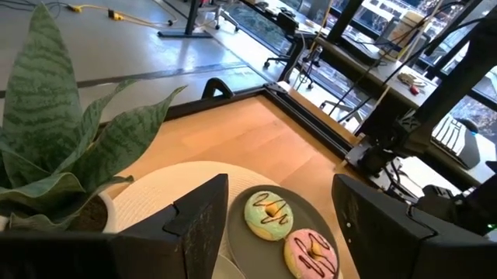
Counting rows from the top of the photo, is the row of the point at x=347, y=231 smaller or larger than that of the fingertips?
larger
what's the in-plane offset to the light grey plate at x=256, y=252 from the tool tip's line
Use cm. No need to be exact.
0 to the left; 23 down
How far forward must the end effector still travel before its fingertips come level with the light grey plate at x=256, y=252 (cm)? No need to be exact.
20
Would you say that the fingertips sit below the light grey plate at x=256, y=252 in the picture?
no
